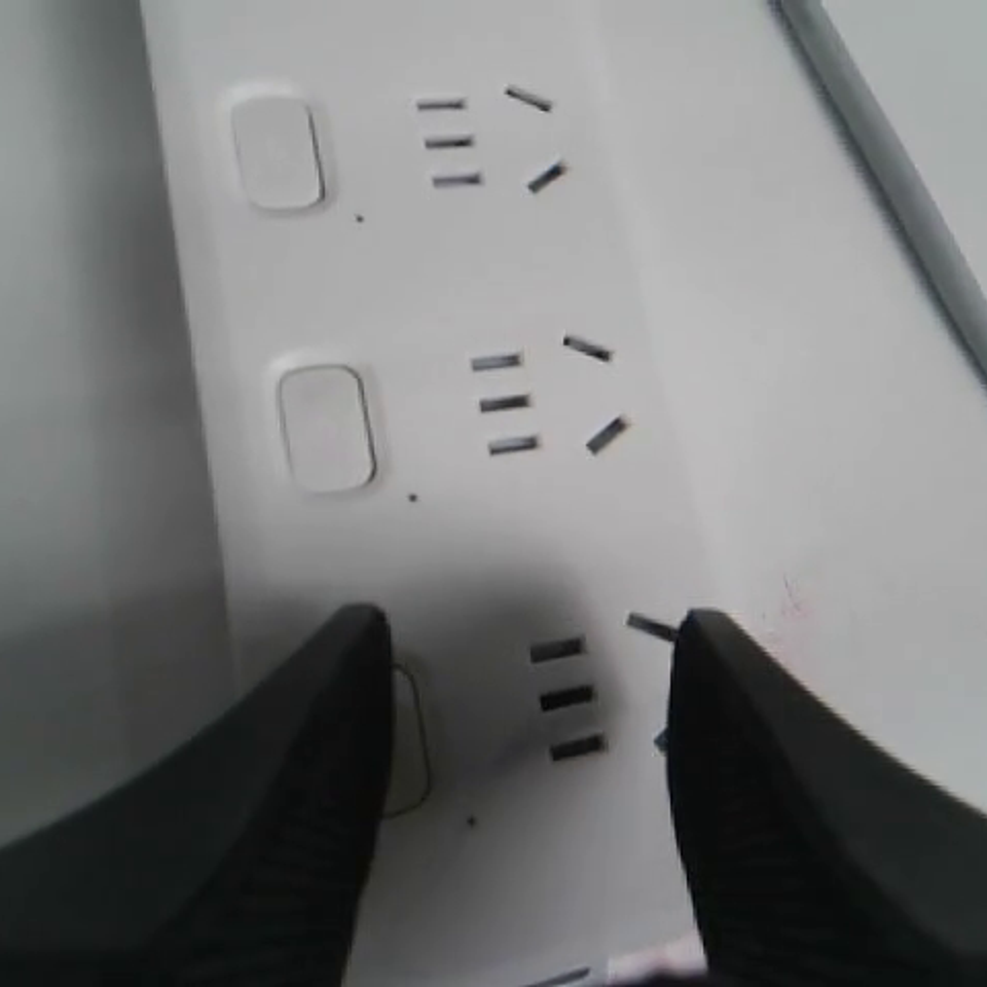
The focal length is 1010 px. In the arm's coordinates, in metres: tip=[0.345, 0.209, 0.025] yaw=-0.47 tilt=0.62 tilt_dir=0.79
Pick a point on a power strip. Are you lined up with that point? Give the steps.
Power strip: at (482, 517)
Going straight down, the gripper lands at: (504, 729)
Offset right in the picture ≈ -0.003 m
Offset up in the picture ≈ 0.029 m
Picture right, in the arm's axes = (cos(yaw), sin(yaw)) = (cos(-0.47), sin(-0.47)) = (0.892, -0.453)
Picture up, in the arm's axes = (-sin(yaw), cos(yaw)) = (0.453, 0.892)
Move = offset right · picture right + offset up · picture up = -0.003 · (0.892, -0.453) + 0.029 · (0.453, 0.892) = (0.010, 0.027) m
Goal = tip + move = (0.345, 0.209) + (0.010, 0.027) = (0.355, 0.236) m
Distance to move = √(0.010² + 0.027²) = 0.029 m
Lined up (within 0.02 m)? 0.029 ≥ 0.02, so no
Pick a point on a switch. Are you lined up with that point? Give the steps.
Switch: at (408, 747)
Going straight down, the gripper lands at: (504, 729)
Offset right in the picture ≈ -0.013 m
Offset up in the picture ≈ -0.002 m
Picture right, in the arm's axes = (cos(yaw), sin(yaw)) = (cos(-0.47), sin(-0.47)) = (0.892, -0.453)
Picture up, in the arm's axes = (-sin(yaw), cos(yaw)) = (0.453, 0.892)
Move = offset right · picture right + offset up · picture up = -0.013 · (0.892, -0.453) + (-0.002) · (0.453, 0.892) = (-0.013, 0.004) m
Goal = tip + move = (0.345, 0.209) + (-0.013, 0.004) = (0.332, 0.213) m
Distance to move = √((-0.013)² + 0.004²) = 0.014 m
Lined up (within 0.02 m)? 0.014 < 0.02, so yes
